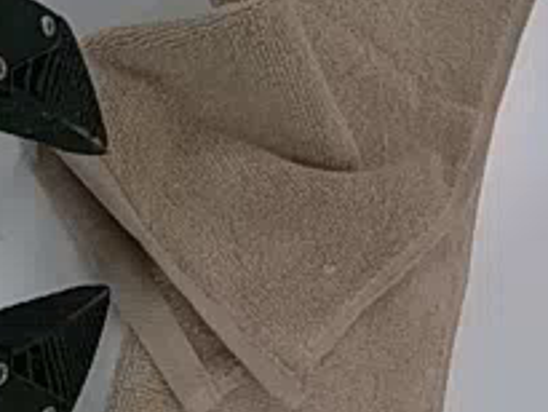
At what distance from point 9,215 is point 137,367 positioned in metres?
0.08

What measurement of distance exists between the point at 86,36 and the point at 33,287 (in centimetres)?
10.2

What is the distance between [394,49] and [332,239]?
4.47 inches

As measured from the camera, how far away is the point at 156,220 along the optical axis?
0.793 feet

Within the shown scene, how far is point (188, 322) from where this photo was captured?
0.804 ft

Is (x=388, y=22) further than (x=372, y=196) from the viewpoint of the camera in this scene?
Yes

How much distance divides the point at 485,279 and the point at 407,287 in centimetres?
6.8

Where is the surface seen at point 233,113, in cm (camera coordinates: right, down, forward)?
(-1.7, -4.0, 25.3)

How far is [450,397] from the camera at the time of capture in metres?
0.31

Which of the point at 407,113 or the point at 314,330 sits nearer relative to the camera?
the point at 314,330

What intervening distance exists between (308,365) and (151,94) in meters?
0.14

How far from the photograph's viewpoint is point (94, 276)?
0.802 feet

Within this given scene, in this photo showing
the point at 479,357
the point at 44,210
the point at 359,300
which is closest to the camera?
the point at 44,210

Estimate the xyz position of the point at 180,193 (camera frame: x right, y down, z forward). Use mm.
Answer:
(-39, -5, 249)

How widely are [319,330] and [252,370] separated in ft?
0.13

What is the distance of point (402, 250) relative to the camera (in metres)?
0.28

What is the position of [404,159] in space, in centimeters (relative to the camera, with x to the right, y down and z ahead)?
(6.6, -2.3, 28.7)

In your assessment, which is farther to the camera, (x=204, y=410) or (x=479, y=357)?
(x=479, y=357)

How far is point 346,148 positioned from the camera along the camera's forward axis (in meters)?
0.27

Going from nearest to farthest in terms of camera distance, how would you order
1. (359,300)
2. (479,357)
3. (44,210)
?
(44,210)
(359,300)
(479,357)

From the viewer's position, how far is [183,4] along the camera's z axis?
0.909 feet

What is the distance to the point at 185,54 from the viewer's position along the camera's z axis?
23.3 centimetres

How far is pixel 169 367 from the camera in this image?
9.43 inches
